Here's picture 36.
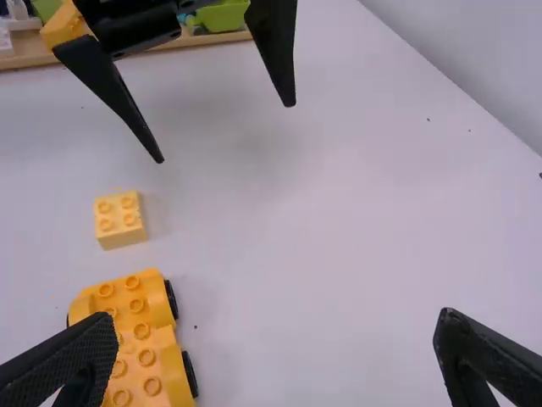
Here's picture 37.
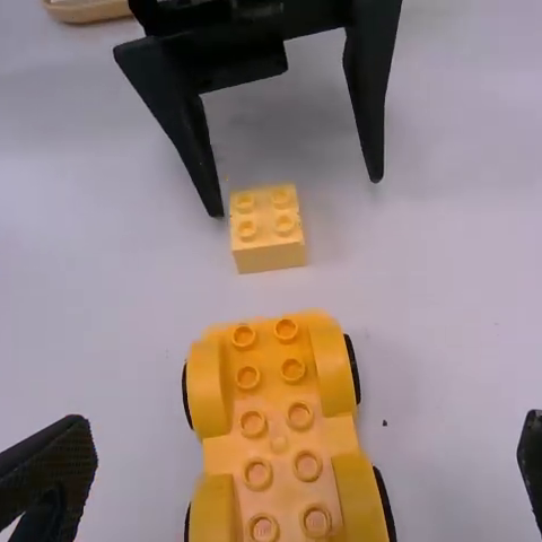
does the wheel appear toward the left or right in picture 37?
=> Right.
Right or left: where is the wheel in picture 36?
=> Left.
